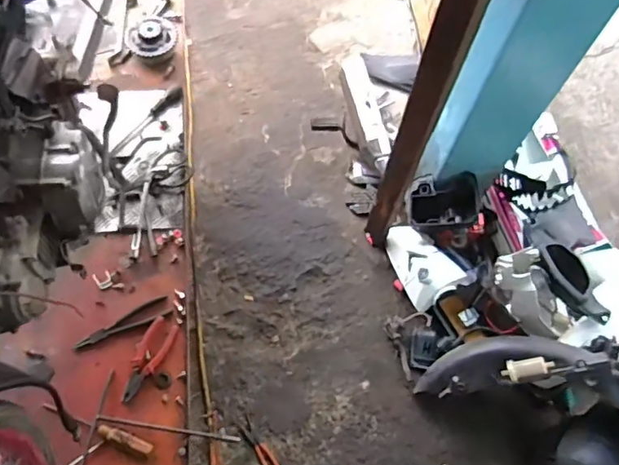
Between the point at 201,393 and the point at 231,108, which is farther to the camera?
the point at 231,108

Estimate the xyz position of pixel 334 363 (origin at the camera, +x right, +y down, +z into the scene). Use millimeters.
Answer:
(74, 394, 1476)

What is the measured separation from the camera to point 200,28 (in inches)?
76.84

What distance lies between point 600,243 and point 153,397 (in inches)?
51.30

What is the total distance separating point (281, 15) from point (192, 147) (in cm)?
72.9

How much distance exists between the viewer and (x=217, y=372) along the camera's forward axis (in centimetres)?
142.7

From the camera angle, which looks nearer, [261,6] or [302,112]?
[302,112]

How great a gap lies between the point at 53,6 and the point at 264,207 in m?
0.84

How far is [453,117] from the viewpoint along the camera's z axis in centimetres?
139.5

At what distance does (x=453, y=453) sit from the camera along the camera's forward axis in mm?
1365

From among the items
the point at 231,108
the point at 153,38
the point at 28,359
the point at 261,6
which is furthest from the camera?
the point at 261,6

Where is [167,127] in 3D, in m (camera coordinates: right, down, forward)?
(-0.363, -0.265, 1.268)

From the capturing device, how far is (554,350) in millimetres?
1253

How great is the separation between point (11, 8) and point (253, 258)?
3.254ft

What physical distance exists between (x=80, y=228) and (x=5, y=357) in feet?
1.32

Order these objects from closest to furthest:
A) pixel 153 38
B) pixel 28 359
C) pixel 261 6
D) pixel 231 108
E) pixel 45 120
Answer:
1. pixel 45 120
2. pixel 28 359
3. pixel 153 38
4. pixel 231 108
5. pixel 261 6

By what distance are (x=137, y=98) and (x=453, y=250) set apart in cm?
99.7

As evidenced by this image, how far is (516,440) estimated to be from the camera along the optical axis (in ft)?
4.56

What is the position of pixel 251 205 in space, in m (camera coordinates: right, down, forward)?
(-0.196, -0.089, 1.659)

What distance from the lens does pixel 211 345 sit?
57.41 inches

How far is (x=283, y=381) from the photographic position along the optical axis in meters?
1.43

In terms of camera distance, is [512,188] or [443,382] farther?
[512,188]

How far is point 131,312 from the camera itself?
1.06 meters
